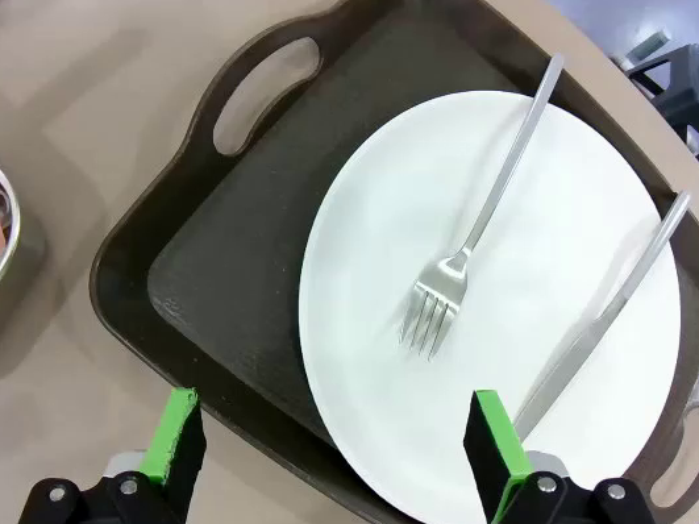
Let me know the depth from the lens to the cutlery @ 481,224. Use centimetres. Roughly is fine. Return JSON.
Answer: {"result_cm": 26}
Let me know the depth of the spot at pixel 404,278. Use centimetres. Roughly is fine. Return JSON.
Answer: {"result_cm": 25}
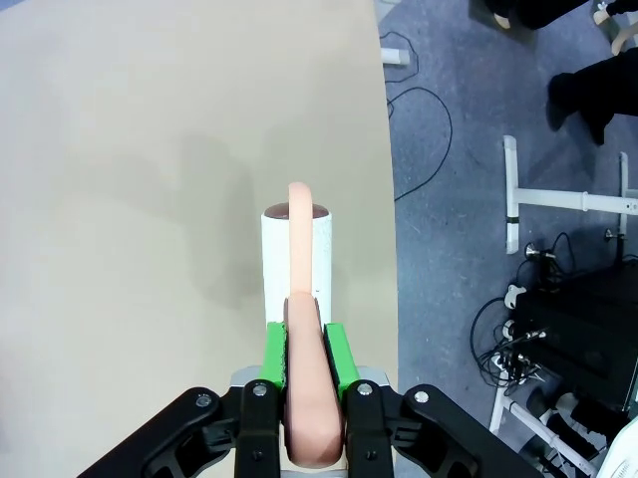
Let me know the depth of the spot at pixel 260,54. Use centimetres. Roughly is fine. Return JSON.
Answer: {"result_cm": 29}
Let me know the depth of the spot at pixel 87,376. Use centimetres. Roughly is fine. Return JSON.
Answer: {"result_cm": 30}
